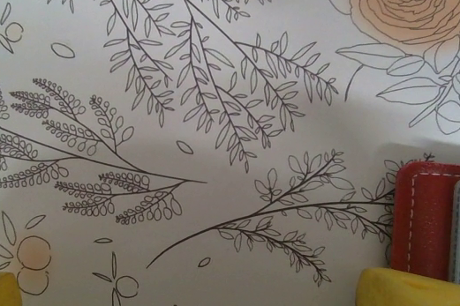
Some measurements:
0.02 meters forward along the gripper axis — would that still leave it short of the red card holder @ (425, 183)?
No.

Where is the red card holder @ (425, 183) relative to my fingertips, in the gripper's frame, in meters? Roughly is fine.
Right: 0.06 meters, up: 0.03 meters, forward: 0.01 meters.

